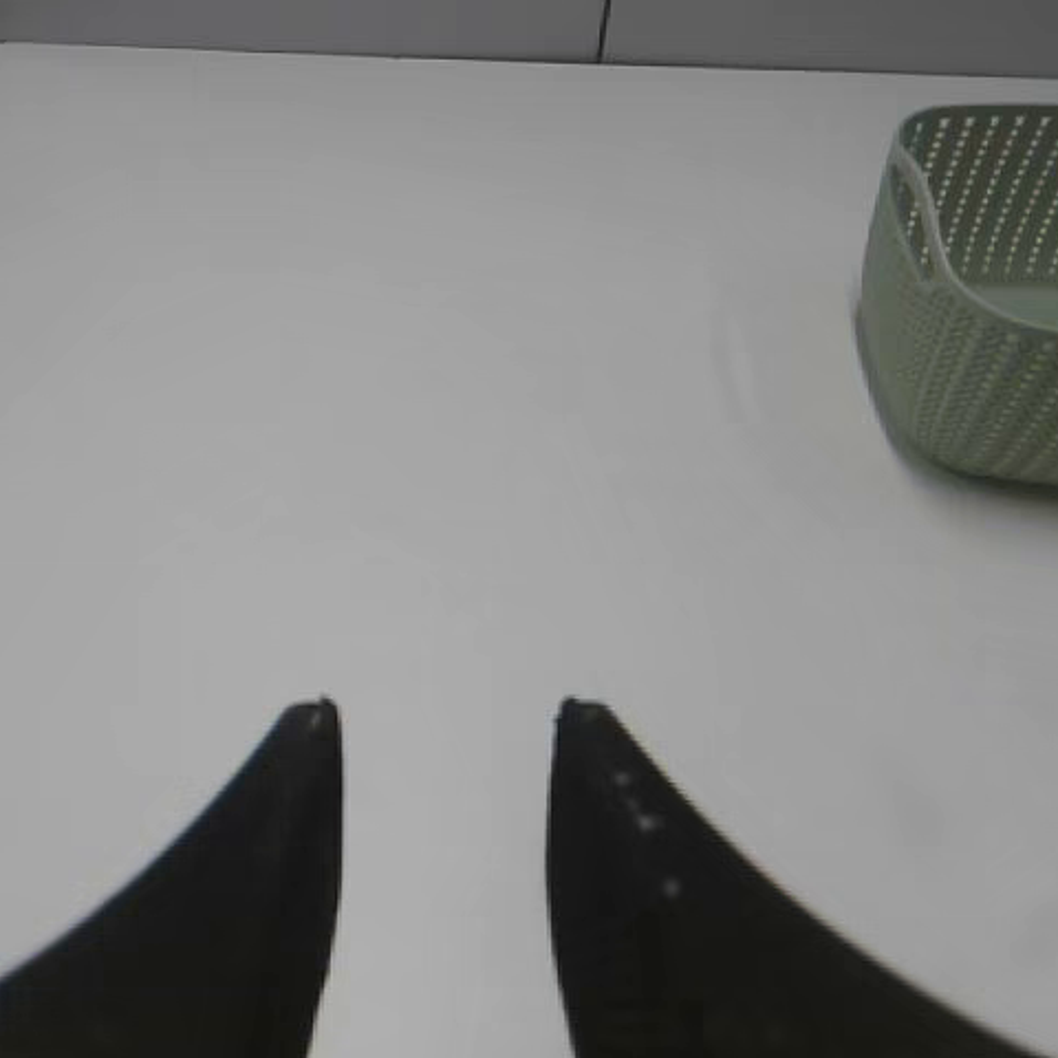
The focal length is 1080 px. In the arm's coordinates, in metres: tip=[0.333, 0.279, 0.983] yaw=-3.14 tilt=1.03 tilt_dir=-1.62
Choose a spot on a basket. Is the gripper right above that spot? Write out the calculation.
Basket: at (1008, 329)
Going straight down, the gripper lands: below the image
Error right in the image ≈ 0.219 m
Error up in the image ≈ 0.247 m
Image right, in the arm's axes = (cos(yaw), sin(yaw)) = (cos(-3.14), sin(-3.14)) = (-1.000, -0.002)
Image up, in the arm's axes = (-sin(yaw), cos(yaw)) = (0.002, -1.000)
Move = error right × image right + error up × image up = 0.219 × (-1.000, -0.002) + 0.247 × (0.002, -1.000) = (-0.219, -0.247) m
Target = tip + move = (0.333, 0.279) + (-0.219, -0.247) = (0.114, 0.032) m
Length of the move = √((-0.219)² + (-0.247)²) = 0.330 m
Lined up (within 0.02 m)? 0.330 ≥ 0.02, so no
